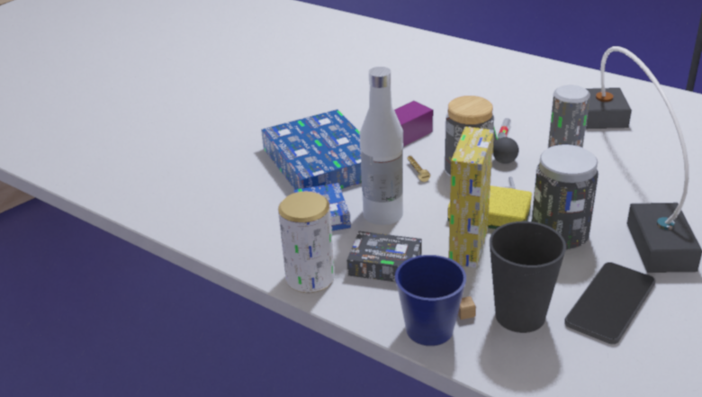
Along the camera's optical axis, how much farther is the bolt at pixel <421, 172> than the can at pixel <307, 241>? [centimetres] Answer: 25
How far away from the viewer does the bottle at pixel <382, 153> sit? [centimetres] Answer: 116
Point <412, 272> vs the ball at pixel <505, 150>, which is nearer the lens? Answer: point <412, 272>
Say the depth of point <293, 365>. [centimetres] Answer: 210
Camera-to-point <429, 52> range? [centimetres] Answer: 170
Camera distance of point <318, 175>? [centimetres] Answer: 127
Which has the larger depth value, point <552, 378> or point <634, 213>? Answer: point <634, 213>
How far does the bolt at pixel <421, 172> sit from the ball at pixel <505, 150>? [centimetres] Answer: 14
